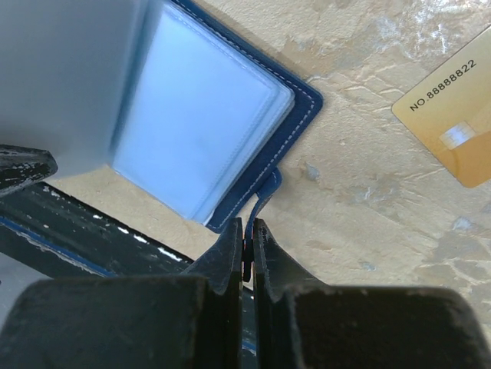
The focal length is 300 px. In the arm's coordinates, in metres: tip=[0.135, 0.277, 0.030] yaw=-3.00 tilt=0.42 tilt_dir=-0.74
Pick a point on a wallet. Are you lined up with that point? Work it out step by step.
Wallet: pixel (205, 113)
Where the gripper would land: (257, 207)
Error right in the image ≈ -0.022 m
Error up in the image ≈ 0.052 m
Image right, in the arm's axes = (cos(yaw), sin(yaw)) = (cos(-3.00), sin(-3.00)) = (-0.990, -0.141)
Image up, in the arm's axes = (-sin(yaw), cos(yaw)) = (0.141, -0.990)
Move = error right × image right + error up × image up = -0.022 × (-0.990, -0.141) + 0.052 × (0.141, -0.990) = (0.029, -0.048) m
New position = tip + move = (0.135, 0.277) + (0.029, -0.048) = (0.164, 0.229) m
Distance to move = √(0.029² + (-0.048)²) = 0.056 m
Lined up (within 0.02 m)? 0.056 ≥ 0.02, so no
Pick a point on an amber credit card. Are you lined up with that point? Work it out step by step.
Amber credit card: pixel (446, 111)
Where the gripper would land: (257, 207)
Error right in the image ≈ 0.076 m
Error up in the image ≈ 0.058 m
Image right, in the arm's axes = (cos(yaw), sin(yaw)) = (cos(-3.00), sin(-3.00)) = (-0.990, -0.141)
Image up, in the arm's axes = (-sin(yaw), cos(yaw)) = (0.141, -0.990)
Move = error right × image right + error up × image up = 0.076 × (-0.990, -0.141) + 0.058 × (0.141, -0.990) = (-0.067, -0.068) m
New position = tip + move = (0.135, 0.277) + (-0.067, -0.068) = (0.068, 0.209) m
Distance to move = √((-0.067)² + (-0.068)²) = 0.095 m
Lined up (within 0.02 m)? 0.095 ≥ 0.02, so no
